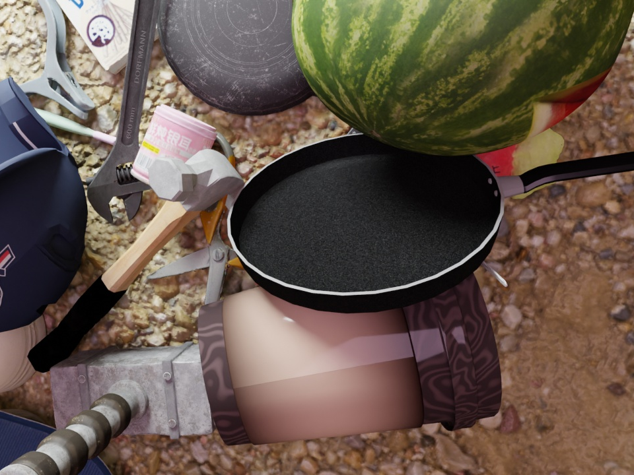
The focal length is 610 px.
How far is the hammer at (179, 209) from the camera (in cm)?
61.9
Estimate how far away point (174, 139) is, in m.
0.581
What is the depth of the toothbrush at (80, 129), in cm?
67.6
